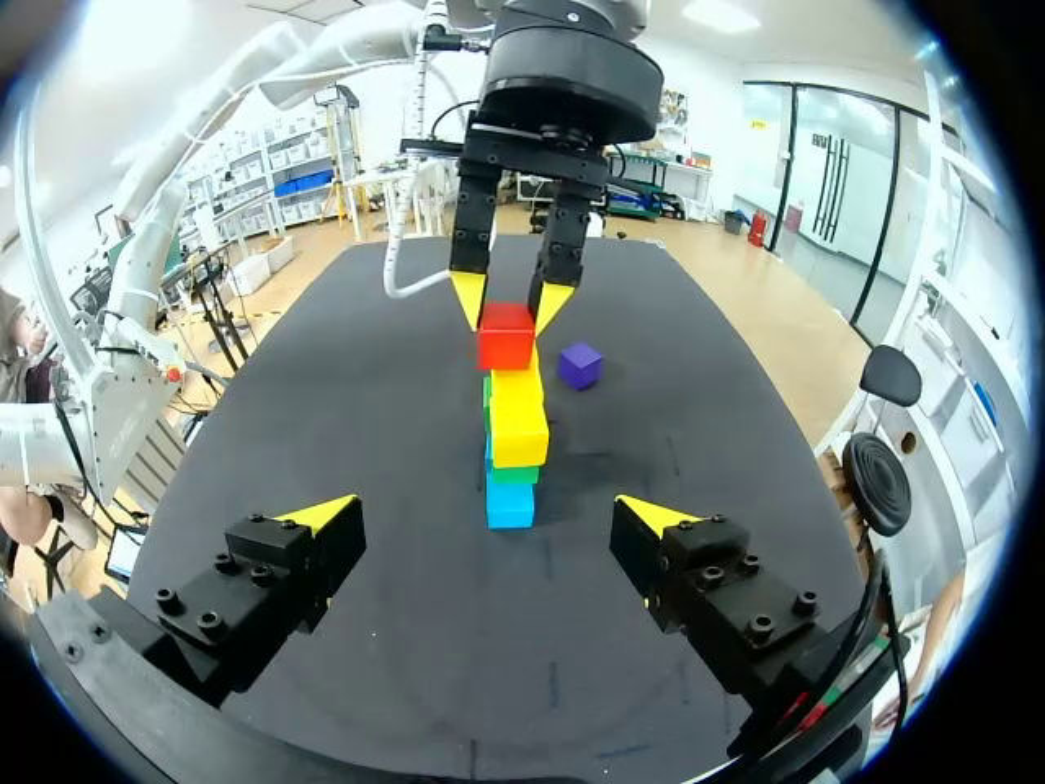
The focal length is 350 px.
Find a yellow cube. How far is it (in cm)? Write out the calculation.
Pixel: (516, 420)
Edges: (520, 399), (520, 466)
Apparent size = 466 - 399 = 67 px
Actual size ≈ 3.8 cm
Distance from the camera = focal length × actual size / apparent size = 350 × 3.8 / 67 = 19.9 cm
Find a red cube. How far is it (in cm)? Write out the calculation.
Pixel: (506, 325)
Edges: (506, 304), (506, 369)
Apparent size = 369 - 304 = 65 px
Actual size ≈ 4.0 cm
Distance from the camera = focal length × actual size / apparent size = 350 × 4.0 / 65 = 21.5 cm
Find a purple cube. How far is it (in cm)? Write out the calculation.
Pixel: (578, 360)
Edges: (580, 343), (580, 389)
Apparent size = 389 - 343 = 46 px
Actual size ≈ 4.5 cm
Distance from the camera = focal length × actual size / apparent size = 350 × 4.5 / 46 = 34.2 cm
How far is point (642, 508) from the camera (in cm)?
8.8
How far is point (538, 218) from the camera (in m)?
2.840
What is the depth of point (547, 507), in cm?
23.9
